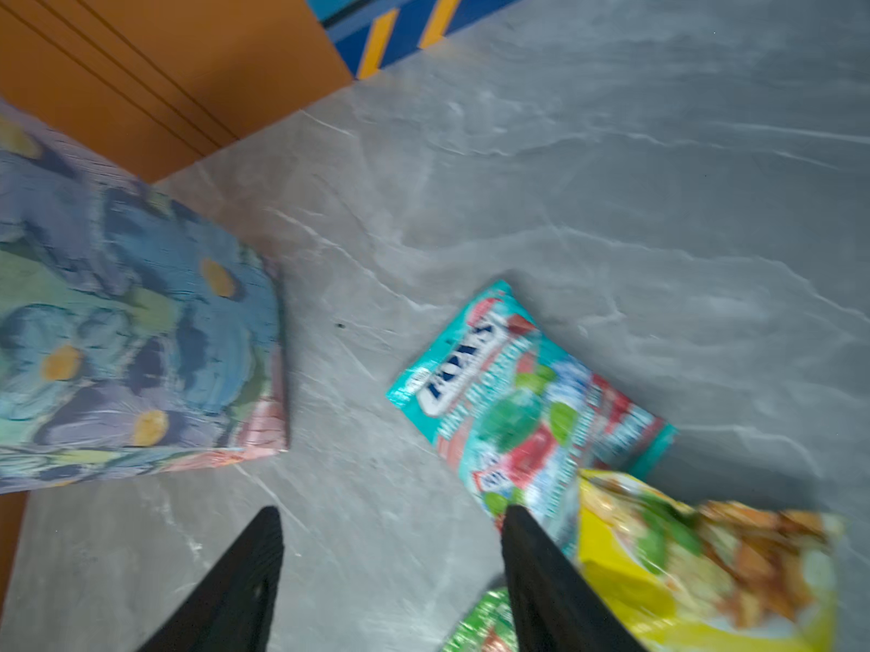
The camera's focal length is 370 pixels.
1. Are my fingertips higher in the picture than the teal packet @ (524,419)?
No.
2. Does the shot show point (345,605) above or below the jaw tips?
In the shot, point (345,605) is below the jaw tips.
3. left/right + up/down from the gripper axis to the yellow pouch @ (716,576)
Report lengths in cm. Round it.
Go 16 centimetres to the right and 10 centimetres down.
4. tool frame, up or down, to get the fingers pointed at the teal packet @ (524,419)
In the tool frame, the vertical direction toward the teal packet @ (524,419) is down.
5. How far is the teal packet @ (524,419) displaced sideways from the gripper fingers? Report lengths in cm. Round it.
9 centimetres to the right, roughly.
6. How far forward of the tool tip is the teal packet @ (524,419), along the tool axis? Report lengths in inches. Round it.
5 inches ahead.
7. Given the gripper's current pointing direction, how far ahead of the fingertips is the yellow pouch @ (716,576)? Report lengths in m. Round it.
Roughly 0.05 metres.
